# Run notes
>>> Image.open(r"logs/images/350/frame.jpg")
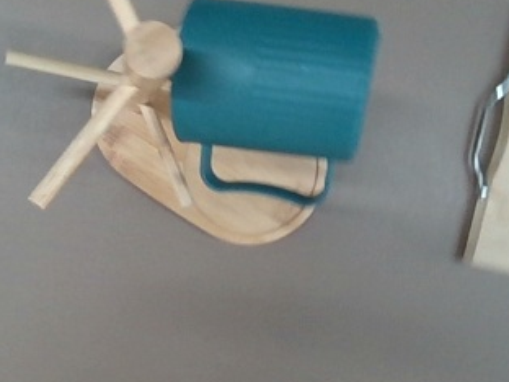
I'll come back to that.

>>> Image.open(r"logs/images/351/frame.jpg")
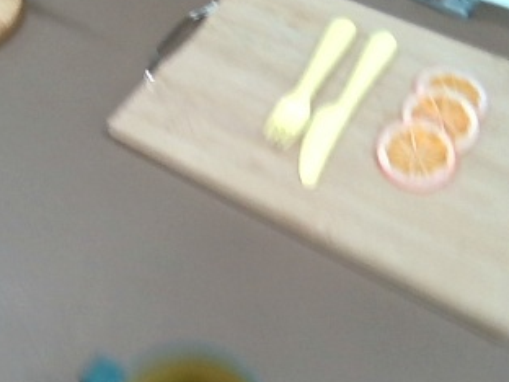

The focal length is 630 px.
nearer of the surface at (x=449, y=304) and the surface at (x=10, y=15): the surface at (x=449, y=304)
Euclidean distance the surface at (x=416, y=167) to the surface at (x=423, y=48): 13cm
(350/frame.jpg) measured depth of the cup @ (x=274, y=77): 31cm
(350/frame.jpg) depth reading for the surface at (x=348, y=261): 60cm
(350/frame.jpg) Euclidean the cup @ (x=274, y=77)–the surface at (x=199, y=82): 4cm
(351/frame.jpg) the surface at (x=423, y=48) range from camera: 57cm
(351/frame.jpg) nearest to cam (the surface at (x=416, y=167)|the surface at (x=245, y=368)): the surface at (x=245, y=368)
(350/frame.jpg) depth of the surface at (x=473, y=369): 63cm
